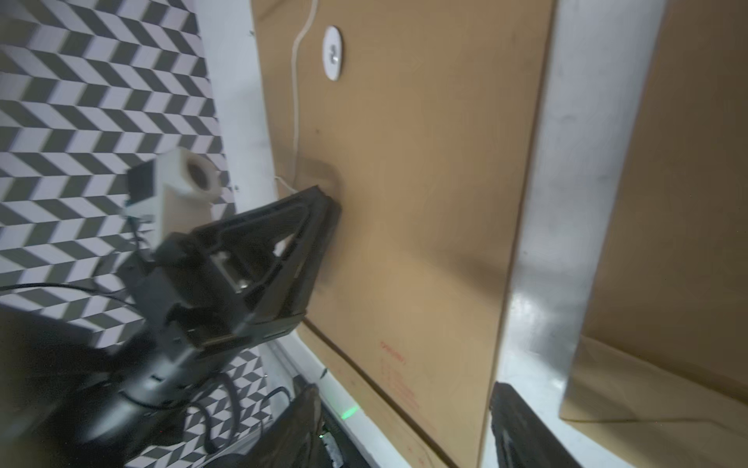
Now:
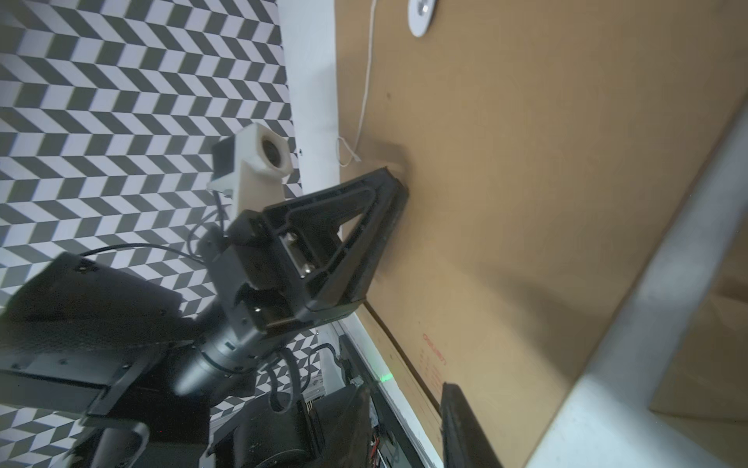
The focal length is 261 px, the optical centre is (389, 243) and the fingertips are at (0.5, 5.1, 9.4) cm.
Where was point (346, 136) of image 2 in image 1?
[283, 174]
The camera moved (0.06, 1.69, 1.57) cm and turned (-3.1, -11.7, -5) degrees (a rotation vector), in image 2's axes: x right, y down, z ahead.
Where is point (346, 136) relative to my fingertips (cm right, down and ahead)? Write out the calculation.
Match in image 1: (283, 174)
Lens distortion: small, but non-square pixels can throw off triangulation
Depth by eye ≈ 24.0 cm
Right of the camera ≈ -3.9 cm
Down from the camera ≈ -9.2 cm
Offset = (right, down, depth) − fingertips = (-3.9, -9.2, 24.0) − (0.5, 5.1, 9.4) = (-4.4, -14.3, 14.6) cm
Between the fingers? no
